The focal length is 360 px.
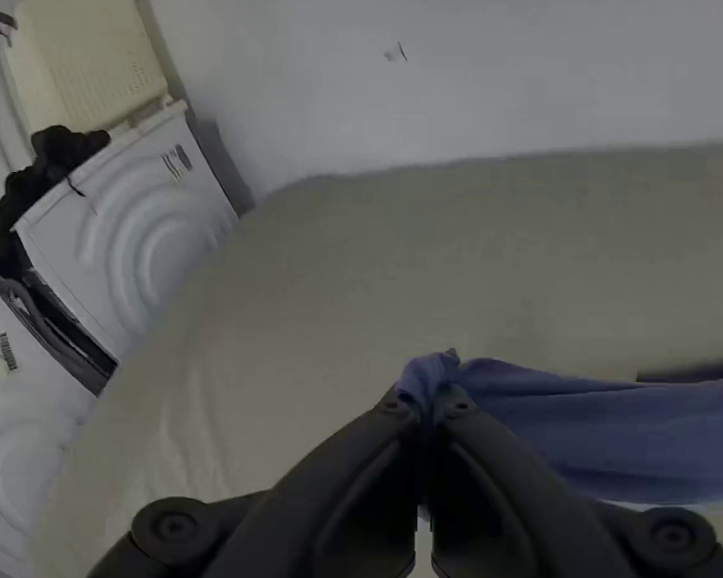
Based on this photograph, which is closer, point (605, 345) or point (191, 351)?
point (605, 345)

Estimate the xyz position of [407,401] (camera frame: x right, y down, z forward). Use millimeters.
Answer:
(13, 34, 103)

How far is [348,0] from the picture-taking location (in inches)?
23.51

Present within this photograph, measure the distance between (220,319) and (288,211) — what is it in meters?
0.34

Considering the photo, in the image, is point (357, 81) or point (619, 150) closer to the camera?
point (619, 150)

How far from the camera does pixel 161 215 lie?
0.82 m

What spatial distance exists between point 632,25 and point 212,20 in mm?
1025

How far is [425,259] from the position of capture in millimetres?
519

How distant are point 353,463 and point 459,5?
0.77 m

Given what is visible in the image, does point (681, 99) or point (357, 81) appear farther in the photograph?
point (357, 81)

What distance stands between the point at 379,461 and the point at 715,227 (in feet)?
1.82

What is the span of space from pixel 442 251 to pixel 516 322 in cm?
18.0

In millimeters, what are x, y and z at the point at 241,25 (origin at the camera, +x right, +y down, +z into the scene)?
(-348, -657, 724)

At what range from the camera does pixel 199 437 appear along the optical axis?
1.394ft

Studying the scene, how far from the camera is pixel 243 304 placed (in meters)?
0.61

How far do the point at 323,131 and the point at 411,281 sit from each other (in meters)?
0.58

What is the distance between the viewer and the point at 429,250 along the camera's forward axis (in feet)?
1.74

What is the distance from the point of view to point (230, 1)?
68.1 cm

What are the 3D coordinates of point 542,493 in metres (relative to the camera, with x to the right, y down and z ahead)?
(0.033, 0.042, 0.057)

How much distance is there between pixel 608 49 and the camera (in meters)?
0.46

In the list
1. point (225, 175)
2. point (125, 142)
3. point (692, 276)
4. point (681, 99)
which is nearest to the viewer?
point (692, 276)

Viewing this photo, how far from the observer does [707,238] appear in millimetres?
317

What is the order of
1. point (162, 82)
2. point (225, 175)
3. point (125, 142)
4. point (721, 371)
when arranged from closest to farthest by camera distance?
point (721, 371) → point (125, 142) → point (162, 82) → point (225, 175)
